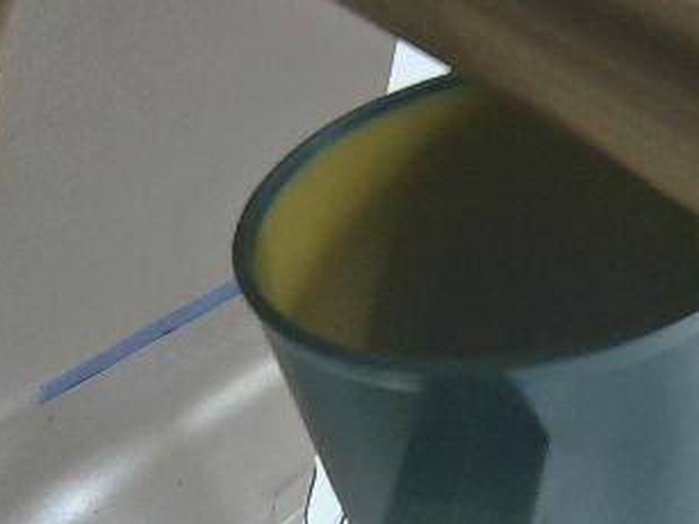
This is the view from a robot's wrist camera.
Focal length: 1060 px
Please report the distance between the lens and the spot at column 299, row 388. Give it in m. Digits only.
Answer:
0.136
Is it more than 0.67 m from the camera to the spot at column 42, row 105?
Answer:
No.
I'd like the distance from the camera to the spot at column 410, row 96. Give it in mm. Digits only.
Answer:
169
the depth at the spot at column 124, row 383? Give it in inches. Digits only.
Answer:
18.5
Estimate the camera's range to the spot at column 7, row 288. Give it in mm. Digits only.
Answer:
386
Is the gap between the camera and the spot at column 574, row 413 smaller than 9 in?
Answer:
Yes.
